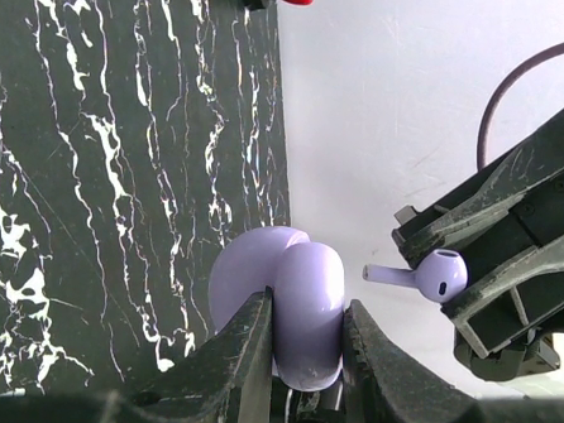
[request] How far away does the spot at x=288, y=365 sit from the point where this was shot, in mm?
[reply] 134
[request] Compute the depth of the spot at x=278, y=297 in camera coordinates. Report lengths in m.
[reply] 0.135
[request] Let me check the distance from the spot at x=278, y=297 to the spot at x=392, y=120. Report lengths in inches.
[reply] 24.7
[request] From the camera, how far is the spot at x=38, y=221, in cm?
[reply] 30.4
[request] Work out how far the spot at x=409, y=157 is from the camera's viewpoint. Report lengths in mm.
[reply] 730
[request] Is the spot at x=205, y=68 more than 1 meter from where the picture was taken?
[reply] Nope.
